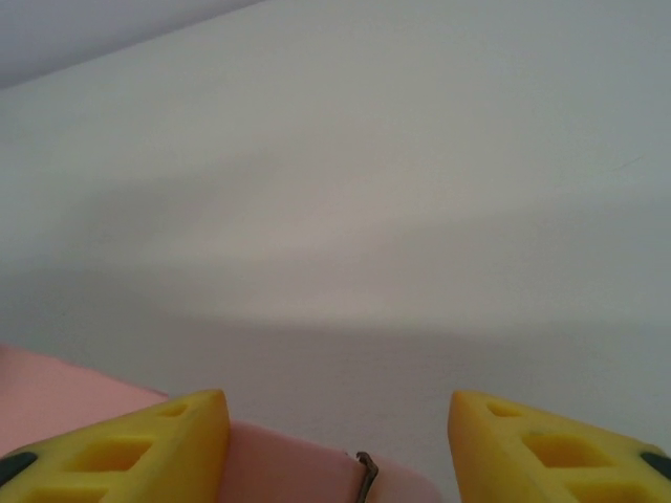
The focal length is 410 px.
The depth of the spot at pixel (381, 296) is 8.7 in.
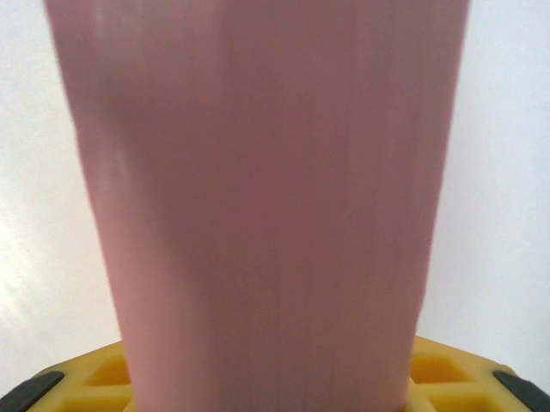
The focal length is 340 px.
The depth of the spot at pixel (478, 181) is 10.2 in.
